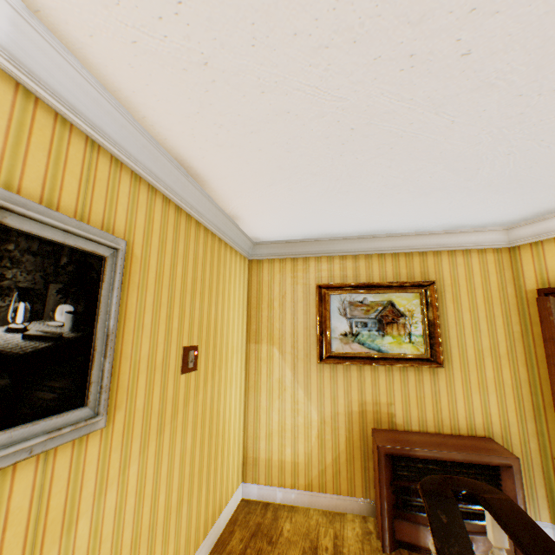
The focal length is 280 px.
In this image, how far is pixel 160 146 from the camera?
1.83 metres

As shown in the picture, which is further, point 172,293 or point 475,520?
point 475,520

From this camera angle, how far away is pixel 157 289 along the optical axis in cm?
194

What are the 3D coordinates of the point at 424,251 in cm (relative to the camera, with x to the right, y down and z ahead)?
(181, -33, 342)

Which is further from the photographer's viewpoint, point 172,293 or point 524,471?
point 524,471

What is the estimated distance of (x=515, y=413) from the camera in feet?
9.64

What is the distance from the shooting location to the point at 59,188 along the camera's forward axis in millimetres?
1275

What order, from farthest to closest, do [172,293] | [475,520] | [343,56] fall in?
[475,520]
[172,293]
[343,56]

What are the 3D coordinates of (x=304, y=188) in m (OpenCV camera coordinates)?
(0.24, -0.77, 2.41)

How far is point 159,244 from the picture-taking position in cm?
199

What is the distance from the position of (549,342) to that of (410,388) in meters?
1.51

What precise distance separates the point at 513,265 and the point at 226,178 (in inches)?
131

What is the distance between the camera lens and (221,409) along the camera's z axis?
2900 mm

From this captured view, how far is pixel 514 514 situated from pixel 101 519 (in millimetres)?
1925

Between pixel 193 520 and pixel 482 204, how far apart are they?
12.6ft

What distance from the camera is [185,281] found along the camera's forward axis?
229cm

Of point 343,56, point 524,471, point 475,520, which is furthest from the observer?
point 524,471

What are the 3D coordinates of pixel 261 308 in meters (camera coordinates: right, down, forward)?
(-0.22, 0.42, 3.75)

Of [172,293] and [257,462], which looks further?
[257,462]

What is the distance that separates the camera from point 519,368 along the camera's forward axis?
3004mm

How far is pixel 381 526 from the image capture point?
259 cm

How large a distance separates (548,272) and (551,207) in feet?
2.21

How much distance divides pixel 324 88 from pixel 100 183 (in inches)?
50.5
